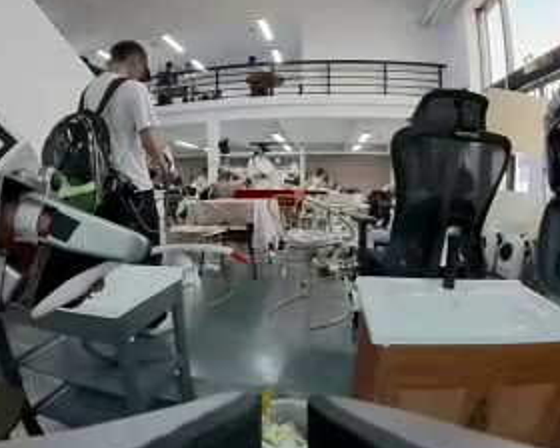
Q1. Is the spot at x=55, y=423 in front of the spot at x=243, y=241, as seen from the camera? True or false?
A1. true

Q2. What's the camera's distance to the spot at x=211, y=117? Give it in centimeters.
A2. 687cm

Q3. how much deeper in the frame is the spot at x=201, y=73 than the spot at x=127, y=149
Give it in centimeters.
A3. 547cm

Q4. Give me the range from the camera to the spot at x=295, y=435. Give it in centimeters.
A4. 97cm

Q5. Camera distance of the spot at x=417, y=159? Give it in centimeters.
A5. 107cm

